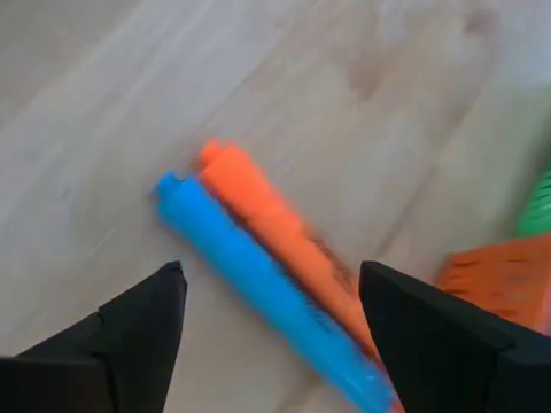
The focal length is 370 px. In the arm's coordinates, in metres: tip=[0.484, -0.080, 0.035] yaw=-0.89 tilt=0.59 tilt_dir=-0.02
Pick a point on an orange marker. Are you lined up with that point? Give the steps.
Orange marker: pixel (231, 177)
Spot straight below the gripper: (242, 270)
Gap right in the image ~ -0.003 m
Gap up in the image ~ 0.032 m
Image right, in the arm's axes = (cos(yaw), sin(yaw)) = (cos(-0.89), sin(-0.89)) = (0.629, -0.777)
Image up, in the arm's axes = (-sin(yaw), cos(yaw)) = (0.777, 0.629)
Move = gap right * image right + gap up * image up = -0.003 * (0.629, -0.777) + 0.032 * (0.777, 0.629) = (0.023, 0.022) m
New position = tip + move = (0.484, -0.080) + (0.023, 0.022) = (0.507, -0.058) m
Length of the move = sqrt(0.023**2 + 0.022**2) = 0.032 m
Lined up (within 0.02 m)? 0.032 >= 0.02, so no
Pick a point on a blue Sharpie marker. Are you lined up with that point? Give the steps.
Blue Sharpie marker: pixel (188, 208)
Spot straight below the gripper: (242, 270)
Gap right in the image ~ -0.018 m
Gap up in the image ~ 0.021 m
Image right, in the arm's axes = (cos(yaw), sin(yaw)) = (cos(-0.89), sin(-0.89)) = (0.629, -0.777)
Image up, in the arm's axes = (-sin(yaw), cos(yaw)) = (0.777, 0.629)
Move = gap right * image right + gap up * image up = -0.018 * (0.629, -0.777) + 0.021 * (0.777, 0.629) = (0.005, 0.027) m
New position = tip + move = (0.484, -0.080) + (0.005, 0.027) = (0.489, -0.053) m
Length of the move = sqrt(0.005**2 + 0.027**2) = 0.027 m
Lined up (within 0.02 m)? 0.027 >= 0.02, so no
